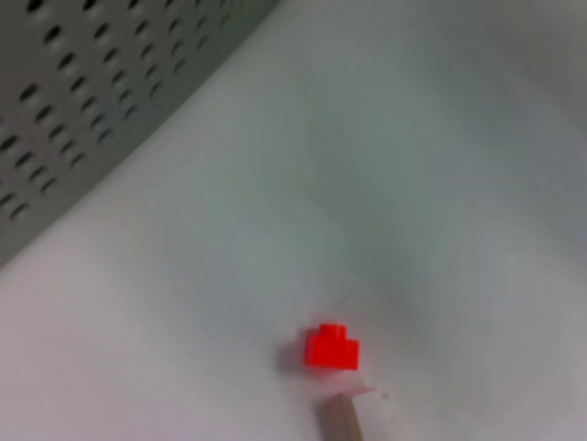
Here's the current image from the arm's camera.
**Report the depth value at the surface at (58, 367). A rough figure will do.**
0.18 metres

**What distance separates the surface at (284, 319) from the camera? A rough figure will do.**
0.19 metres

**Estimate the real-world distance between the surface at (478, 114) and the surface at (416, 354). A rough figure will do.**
0.09 metres

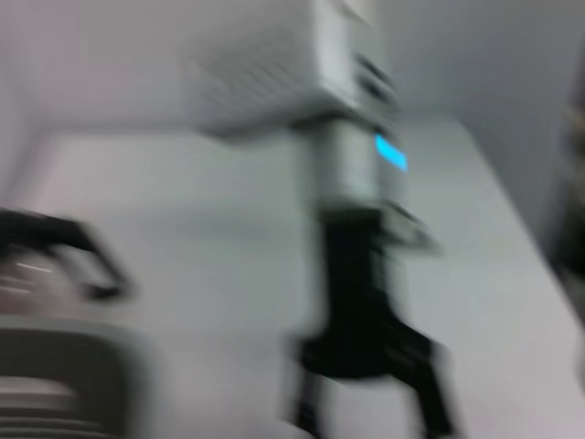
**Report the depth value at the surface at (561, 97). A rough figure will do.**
0.78 metres

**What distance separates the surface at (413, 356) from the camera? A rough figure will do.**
0.31 metres

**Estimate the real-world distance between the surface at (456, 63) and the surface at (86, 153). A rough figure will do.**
0.51 metres

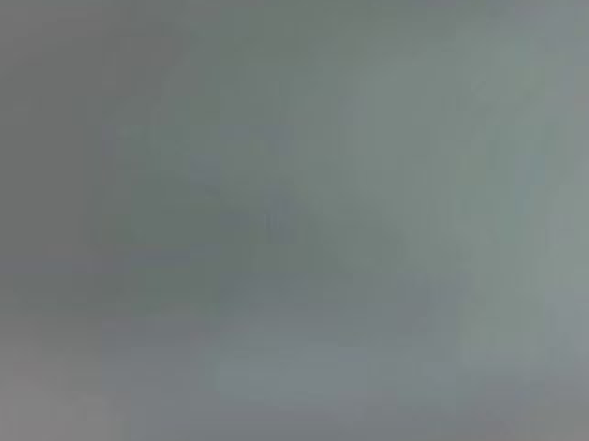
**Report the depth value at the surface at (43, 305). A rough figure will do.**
0.22 metres

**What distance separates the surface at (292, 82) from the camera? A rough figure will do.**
0.22 metres

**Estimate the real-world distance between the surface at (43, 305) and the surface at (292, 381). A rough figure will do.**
0.05 metres

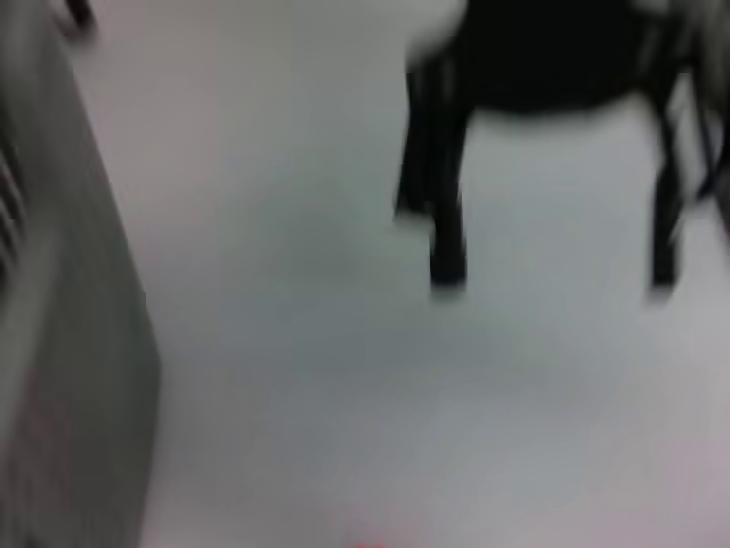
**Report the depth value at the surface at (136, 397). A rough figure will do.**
0.28 metres

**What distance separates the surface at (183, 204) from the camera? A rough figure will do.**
0.40 metres

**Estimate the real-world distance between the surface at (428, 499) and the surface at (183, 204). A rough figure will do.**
0.22 metres

